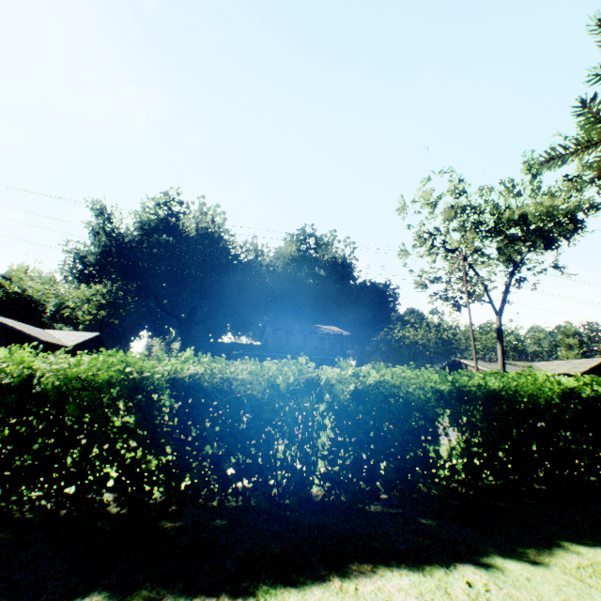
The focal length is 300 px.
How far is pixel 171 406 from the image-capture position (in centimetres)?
323

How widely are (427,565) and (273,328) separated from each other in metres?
37.1

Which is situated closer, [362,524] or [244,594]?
[244,594]

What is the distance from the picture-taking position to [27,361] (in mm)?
3322

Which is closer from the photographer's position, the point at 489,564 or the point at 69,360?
the point at 489,564

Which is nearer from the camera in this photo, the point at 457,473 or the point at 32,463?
the point at 32,463

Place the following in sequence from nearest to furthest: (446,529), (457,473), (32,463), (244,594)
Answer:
1. (244,594)
2. (32,463)
3. (446,529)
4. (457,473)

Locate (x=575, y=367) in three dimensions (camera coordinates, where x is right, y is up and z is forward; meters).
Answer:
(38.68, -9.45, 42.31)

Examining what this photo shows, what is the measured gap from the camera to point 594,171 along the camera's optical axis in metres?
2.77

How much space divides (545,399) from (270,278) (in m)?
65.7

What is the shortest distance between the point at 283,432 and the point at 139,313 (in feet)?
285

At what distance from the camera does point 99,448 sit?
10.2ft

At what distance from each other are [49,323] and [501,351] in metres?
71.9

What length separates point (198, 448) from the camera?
3.38 m

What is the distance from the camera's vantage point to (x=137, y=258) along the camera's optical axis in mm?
55406

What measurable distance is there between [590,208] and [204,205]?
5061 cm

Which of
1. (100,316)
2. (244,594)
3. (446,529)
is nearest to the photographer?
(244,594)

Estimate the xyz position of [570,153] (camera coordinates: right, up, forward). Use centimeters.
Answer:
(252, 137, 281)

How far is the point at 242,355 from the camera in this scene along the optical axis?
38.6 meters

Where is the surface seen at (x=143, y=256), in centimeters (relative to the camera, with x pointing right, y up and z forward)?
(-2576, 715, 4922)

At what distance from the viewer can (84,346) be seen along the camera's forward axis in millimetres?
32500

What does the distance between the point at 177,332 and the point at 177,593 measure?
7287cm

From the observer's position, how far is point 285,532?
3.20 m
